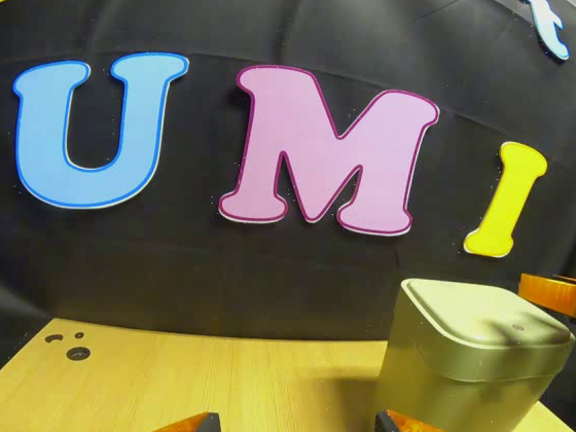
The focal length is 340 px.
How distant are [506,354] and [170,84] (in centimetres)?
59.9

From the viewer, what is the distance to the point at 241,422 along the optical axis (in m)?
0.417

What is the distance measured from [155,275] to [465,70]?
29.07 inches

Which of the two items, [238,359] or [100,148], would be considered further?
[238,359]

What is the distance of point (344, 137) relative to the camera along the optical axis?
0.529 metres

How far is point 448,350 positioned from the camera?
0.261 metres

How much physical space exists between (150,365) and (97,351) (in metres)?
0.137

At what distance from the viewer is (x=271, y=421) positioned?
426 mm

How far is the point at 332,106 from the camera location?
1.680 feet

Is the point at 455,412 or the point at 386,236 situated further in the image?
the point at 386,236

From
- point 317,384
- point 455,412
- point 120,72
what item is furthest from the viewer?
point 317,384

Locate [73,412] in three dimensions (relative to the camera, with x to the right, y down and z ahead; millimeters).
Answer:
(-359, 340, 357)

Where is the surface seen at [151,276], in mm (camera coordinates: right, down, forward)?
(-261, 122, 580)

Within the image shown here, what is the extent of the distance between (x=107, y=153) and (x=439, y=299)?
1.791 ft

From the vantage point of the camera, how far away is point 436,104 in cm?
52.5

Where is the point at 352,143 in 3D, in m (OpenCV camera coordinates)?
(0.106, -0.141, 0.535)

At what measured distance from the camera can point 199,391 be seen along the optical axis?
0.485 m

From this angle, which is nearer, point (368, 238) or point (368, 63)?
point (368, 63)

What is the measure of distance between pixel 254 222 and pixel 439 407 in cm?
42.6

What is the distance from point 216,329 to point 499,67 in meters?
0.851

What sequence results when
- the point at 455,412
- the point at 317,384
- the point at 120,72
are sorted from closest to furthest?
the point at 455,412 → the point at 120,72 → the point at 317,384

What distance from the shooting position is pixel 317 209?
56.3 centimetres

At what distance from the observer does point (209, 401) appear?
46.0cm
